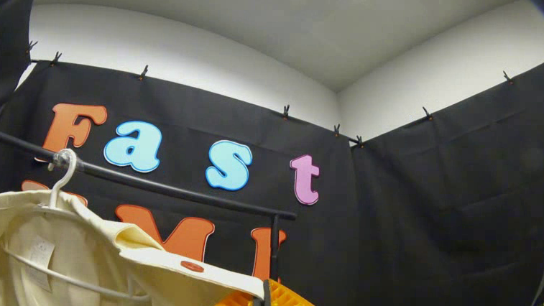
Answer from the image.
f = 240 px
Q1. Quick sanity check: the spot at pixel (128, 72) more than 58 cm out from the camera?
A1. yes

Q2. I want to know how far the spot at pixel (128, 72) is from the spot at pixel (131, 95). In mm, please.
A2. 195 mm

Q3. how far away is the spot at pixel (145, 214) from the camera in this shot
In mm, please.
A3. 722 mm

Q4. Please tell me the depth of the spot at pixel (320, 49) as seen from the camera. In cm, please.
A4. 232.4 cm

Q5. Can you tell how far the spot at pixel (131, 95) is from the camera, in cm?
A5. 92.9 cm

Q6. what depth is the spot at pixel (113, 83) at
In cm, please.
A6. 90.3 cm

